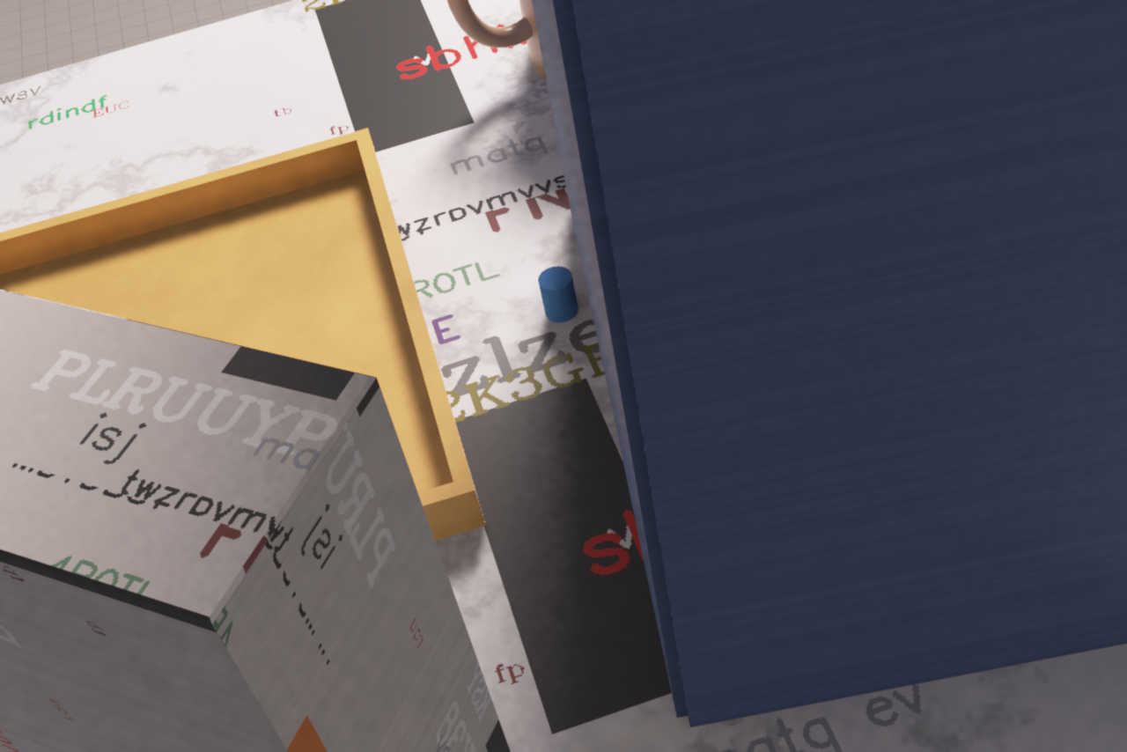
Q1. The cap @ (558,294) and point (624,95): which is further from the camera?
A1. cap @ (558,294)

Q2. At what distance from the camera does point (1084,639) appear, in centimetres?
A2. 43.6

Q3. How far does point (264,7) lie from the point of view of this shot, in centimetres?
A3. 204.1

